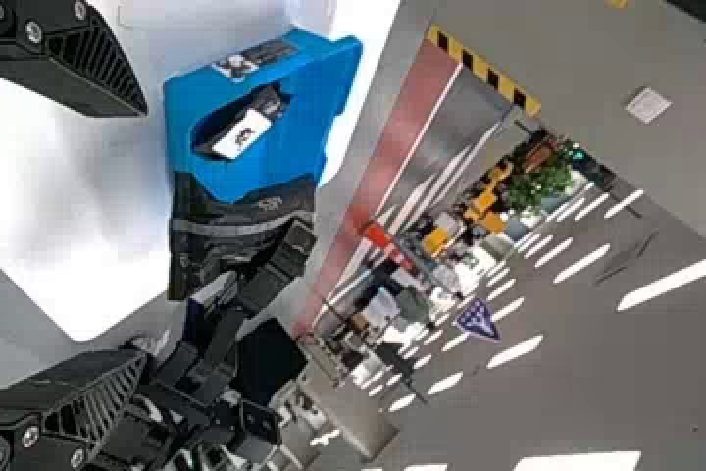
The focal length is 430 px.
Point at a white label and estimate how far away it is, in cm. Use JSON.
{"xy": [248, 132], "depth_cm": 50.0}
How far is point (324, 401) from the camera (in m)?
7.044
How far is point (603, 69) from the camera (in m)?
1.966
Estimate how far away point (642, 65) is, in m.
1.857
